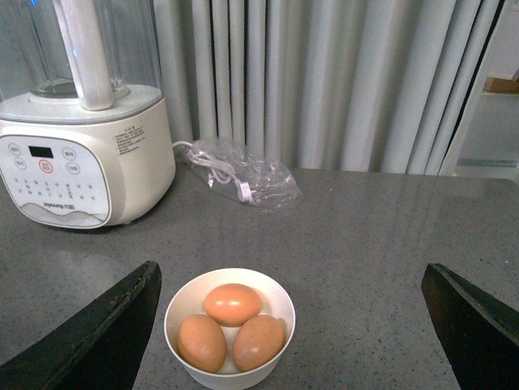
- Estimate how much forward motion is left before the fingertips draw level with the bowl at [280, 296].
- 154 mm
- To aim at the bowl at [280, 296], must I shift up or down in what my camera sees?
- down
